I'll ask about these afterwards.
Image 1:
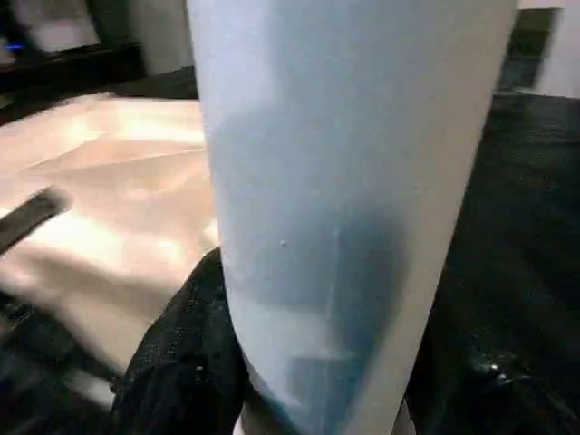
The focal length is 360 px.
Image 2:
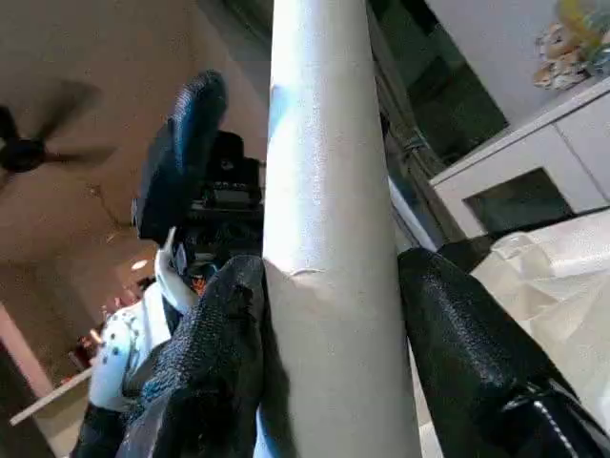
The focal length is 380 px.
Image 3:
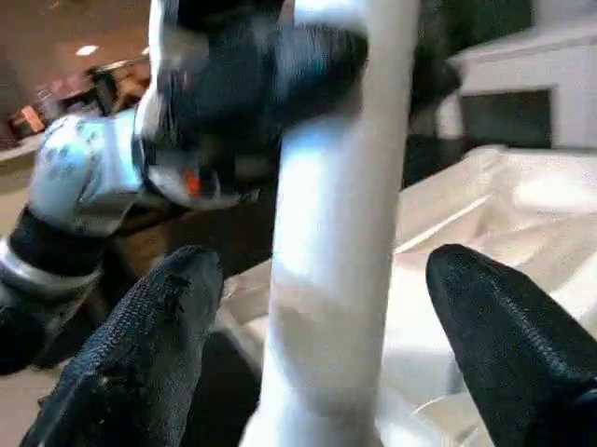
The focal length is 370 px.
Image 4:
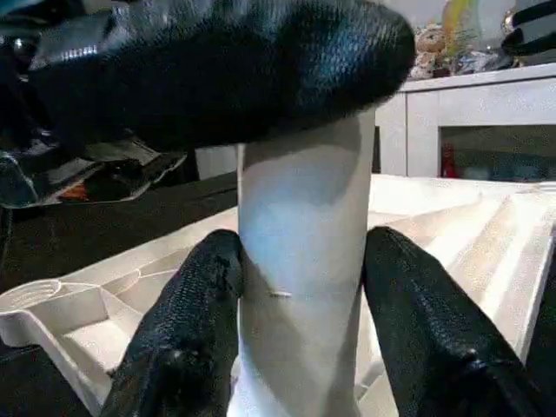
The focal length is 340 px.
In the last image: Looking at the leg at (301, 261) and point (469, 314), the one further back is the leg at (301, 261).
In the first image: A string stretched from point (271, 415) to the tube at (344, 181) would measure 0.056 metres.
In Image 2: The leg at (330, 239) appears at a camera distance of 0.099 metres.
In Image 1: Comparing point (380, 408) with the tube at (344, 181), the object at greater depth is point (380, 408).
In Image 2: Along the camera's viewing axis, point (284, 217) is 0.104 metres out.
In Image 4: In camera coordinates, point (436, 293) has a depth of 0.073 metres.
